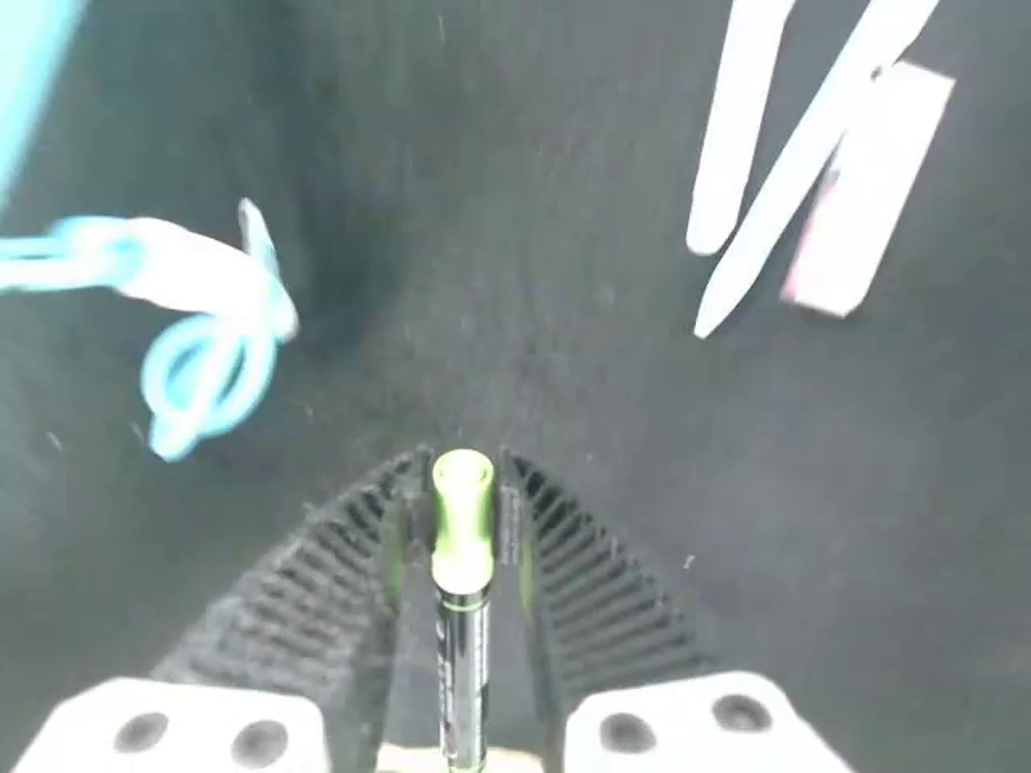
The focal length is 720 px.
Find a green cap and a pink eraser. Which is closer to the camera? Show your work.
Green cap: at (459, 516), depth ≈ 12.4 cm
Pink eraser: at (862, 194), depth ≈ 20.2 cm
Comparison: 12.4 < 20.2
Closer: green cap
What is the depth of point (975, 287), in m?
0.212
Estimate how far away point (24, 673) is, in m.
0.243
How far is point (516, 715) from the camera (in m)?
0.247
